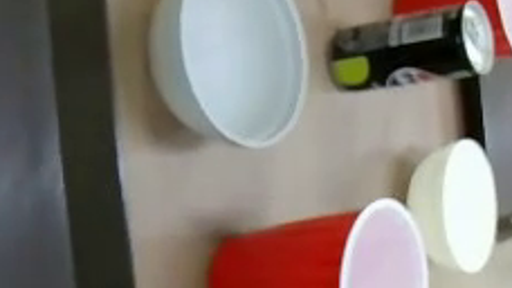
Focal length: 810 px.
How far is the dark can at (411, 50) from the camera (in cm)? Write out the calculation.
Real size ≈ 4.7 cm
Endpoints: (406, 17), (416, 82)
Size in pixels = sqrt((416 - 406)^2 + (82 - 17)^2) = 66 px
Depth = focal length * real size / size in pixels = 810 * 4.7 / 66 = 57.7 cm
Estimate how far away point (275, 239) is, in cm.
46.3
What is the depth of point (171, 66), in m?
0.44
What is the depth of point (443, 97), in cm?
76.5
